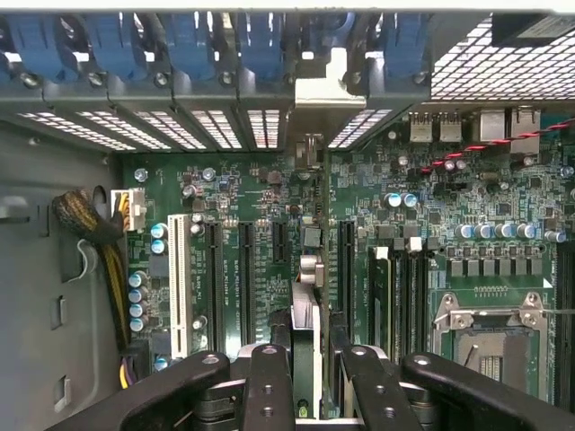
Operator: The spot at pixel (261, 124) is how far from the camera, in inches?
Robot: around 5.8 inches
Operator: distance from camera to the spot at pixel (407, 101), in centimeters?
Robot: around 11.7 centimeters
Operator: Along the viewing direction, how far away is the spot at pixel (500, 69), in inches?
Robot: around 5.5 inches
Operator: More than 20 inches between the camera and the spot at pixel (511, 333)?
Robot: no
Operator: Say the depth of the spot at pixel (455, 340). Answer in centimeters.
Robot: around 22.3 centimeters
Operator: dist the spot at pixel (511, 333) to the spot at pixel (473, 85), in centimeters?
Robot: around 16.0 centimeters
